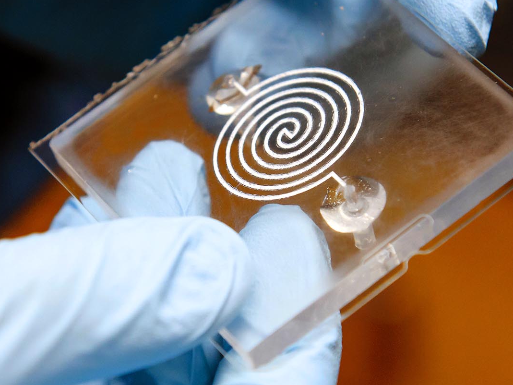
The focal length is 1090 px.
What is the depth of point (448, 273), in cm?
24.1
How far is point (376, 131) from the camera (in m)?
0.172
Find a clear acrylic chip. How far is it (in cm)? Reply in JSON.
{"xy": [316, 136], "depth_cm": 17.6}
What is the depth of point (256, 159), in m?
0.178
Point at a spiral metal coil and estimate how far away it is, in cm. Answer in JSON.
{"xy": [288, 133], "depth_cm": 17.9}
